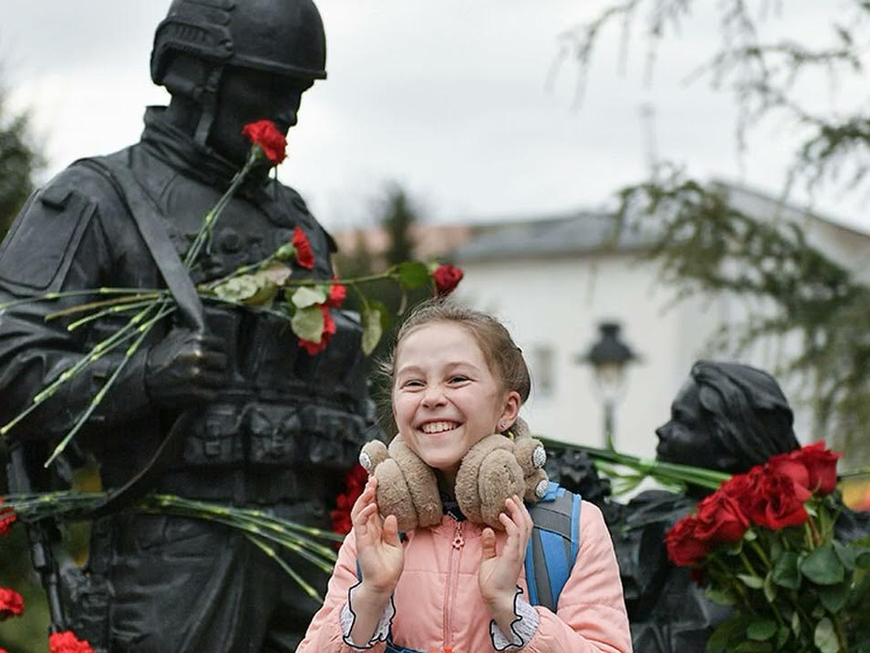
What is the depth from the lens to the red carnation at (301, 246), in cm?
596.9
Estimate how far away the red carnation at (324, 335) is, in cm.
587.5
